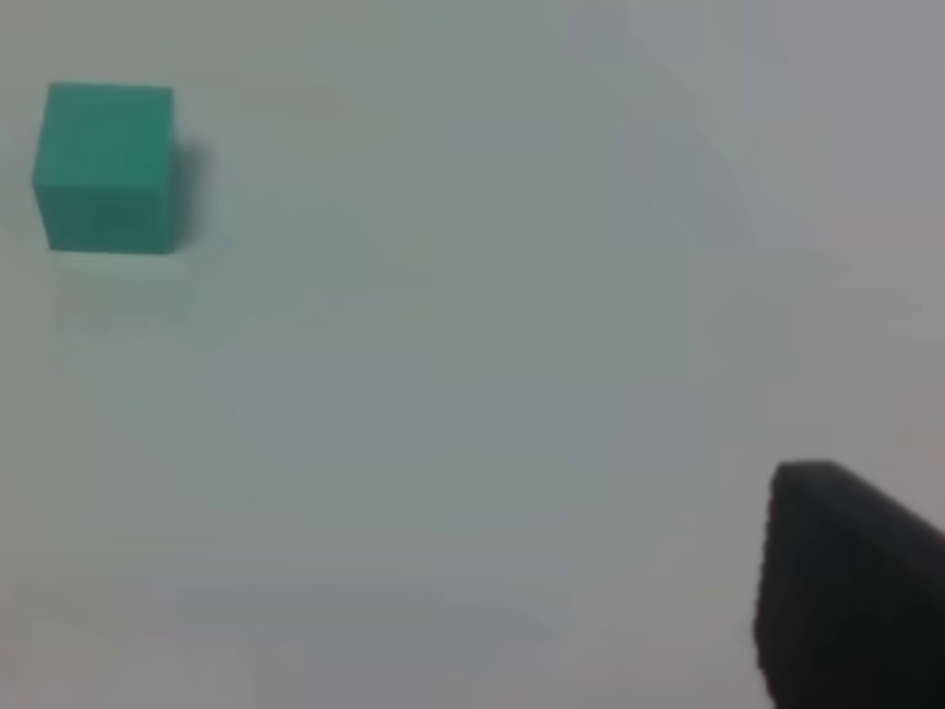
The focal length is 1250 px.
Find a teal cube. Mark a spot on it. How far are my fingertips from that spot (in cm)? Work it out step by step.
Where the fingertips would meet: at (335, 529), depth: about 12.0 cm
Teal cube: at (103, 177), depth: about 37.4 cm
Ahead = object depth - fingertip depth = 37.4 - 12.0 = 25.4 cm
Right of the fingertips: about -6.4 cm
Down from the fingertips: about -4.2 cm
Distance = sqrt(ahead^2 + right^2 + down^2) = sqrt(25.4^2 + (-6.4)^2 + (-4.2)^2) = 26.5 cm
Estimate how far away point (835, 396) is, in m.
0.387
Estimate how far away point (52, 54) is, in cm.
45.3
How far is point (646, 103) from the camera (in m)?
0.453
